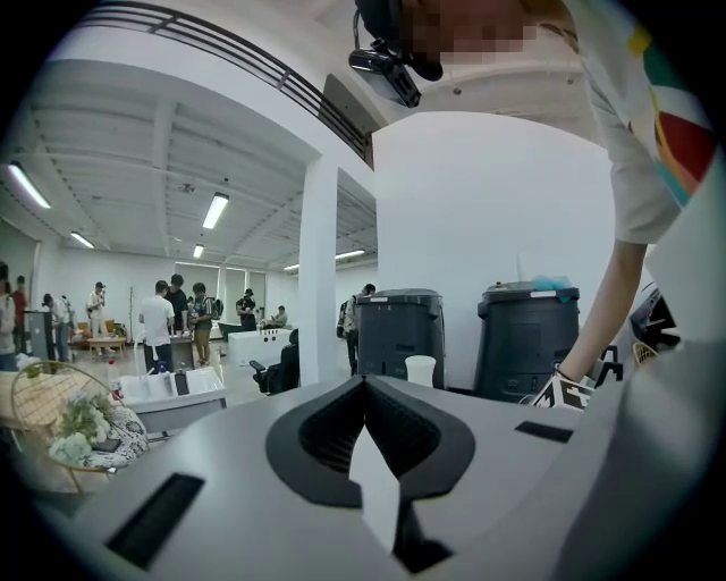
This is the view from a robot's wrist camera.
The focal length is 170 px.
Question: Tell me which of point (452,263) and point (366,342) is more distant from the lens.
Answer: Point (452,263)

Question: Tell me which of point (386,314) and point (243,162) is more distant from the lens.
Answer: Point (243,162)

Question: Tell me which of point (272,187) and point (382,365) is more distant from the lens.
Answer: Point (272,187)

